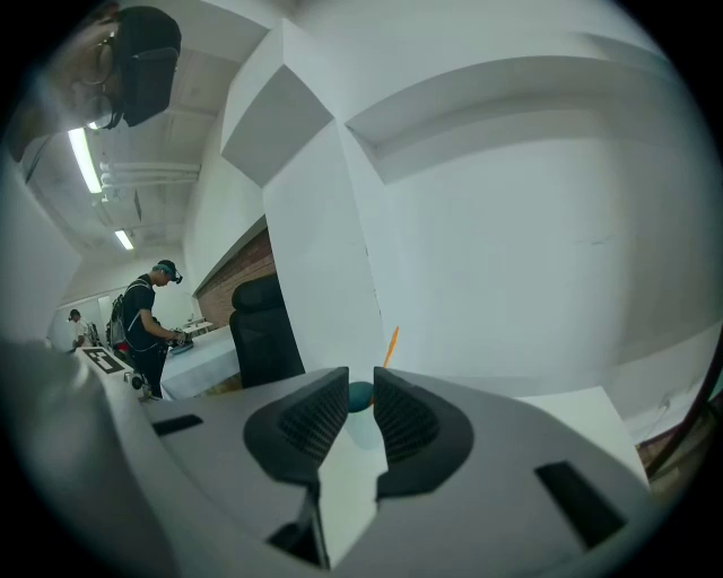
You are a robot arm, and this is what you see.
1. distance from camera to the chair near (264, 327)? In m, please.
About 0.777 metres.
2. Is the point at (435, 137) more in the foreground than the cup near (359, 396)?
no
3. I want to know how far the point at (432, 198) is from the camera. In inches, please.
I'd estimate 16.6 inches.
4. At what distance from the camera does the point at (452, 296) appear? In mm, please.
About 450 millimetres.
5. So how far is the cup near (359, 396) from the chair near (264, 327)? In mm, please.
Roughly 693 millimetres.
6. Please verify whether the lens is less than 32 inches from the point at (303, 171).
yes
